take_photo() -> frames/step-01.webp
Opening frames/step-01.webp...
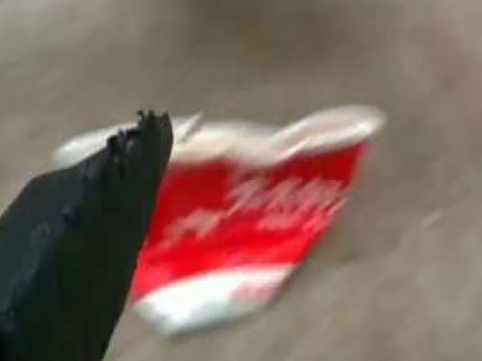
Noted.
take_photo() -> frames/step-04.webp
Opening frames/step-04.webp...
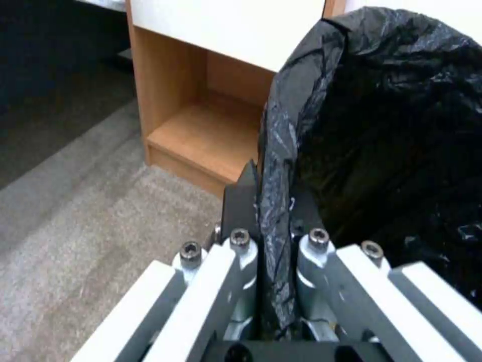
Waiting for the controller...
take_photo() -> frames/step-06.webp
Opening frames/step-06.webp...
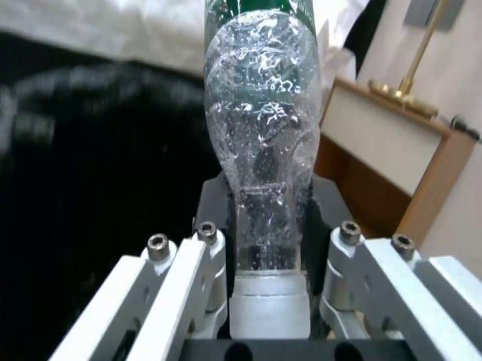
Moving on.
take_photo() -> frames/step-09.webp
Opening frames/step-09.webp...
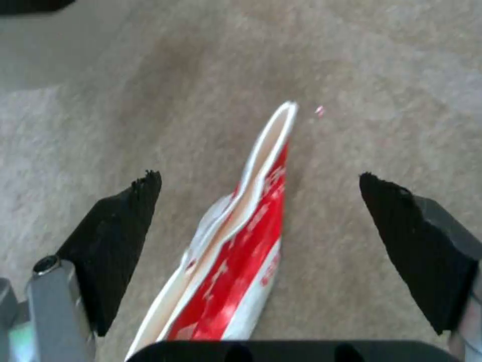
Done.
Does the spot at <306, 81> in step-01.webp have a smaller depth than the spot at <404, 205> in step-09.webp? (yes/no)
No
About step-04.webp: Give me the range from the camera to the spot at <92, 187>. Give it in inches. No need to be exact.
23 in
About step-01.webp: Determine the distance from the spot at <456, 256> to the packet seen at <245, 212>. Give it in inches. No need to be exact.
6 in
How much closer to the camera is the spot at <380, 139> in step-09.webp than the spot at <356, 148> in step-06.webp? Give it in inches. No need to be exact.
24 in
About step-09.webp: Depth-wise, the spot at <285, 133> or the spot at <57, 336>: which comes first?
The spot at <57, 336>
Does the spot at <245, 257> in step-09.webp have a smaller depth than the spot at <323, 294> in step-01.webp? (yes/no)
Yes
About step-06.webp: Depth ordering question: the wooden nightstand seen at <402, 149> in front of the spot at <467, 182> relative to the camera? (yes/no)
Yes
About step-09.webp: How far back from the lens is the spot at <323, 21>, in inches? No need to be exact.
12 in
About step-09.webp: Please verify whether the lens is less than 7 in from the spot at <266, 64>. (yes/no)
No
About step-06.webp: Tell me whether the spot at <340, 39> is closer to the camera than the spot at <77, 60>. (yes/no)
No
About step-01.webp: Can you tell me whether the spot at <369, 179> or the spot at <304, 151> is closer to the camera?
The spot at <304, 151>
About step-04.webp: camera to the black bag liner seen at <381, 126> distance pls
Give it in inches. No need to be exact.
7 in
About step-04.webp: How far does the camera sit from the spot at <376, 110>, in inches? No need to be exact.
7 in
